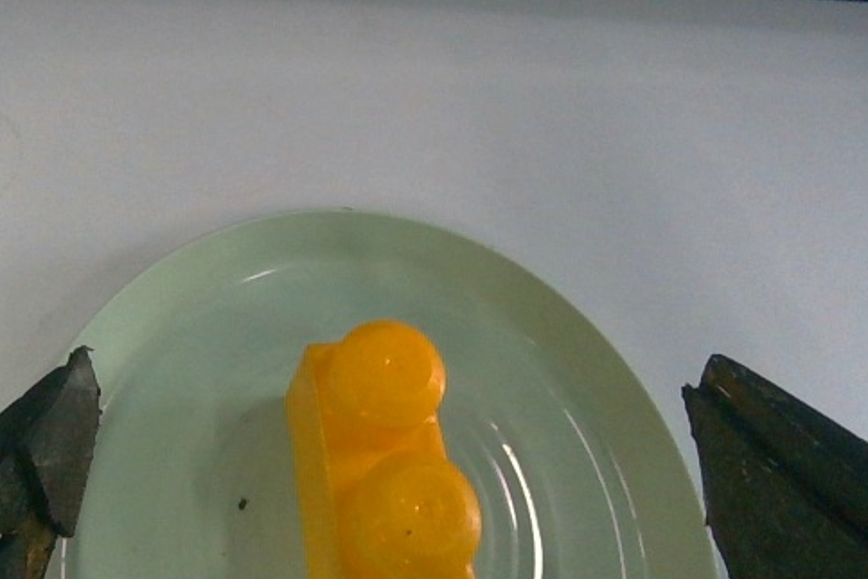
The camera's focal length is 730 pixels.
Operator question: how far should I jog the arm left/right and up/down to center on the green plate located at [186, 554] (cm)? Digits only. Positive means right and down. Answer: -4.5, 9.3
vertical gripper-frame offset to the glossy yellow block located at [392, 520] (cm)? Digits only. Count down as positive. Answer: 5.6
What advance is still needed to bring the fingertips level with the green plate located at [186, 554] (cm)? Digits only. Answer: 4.2
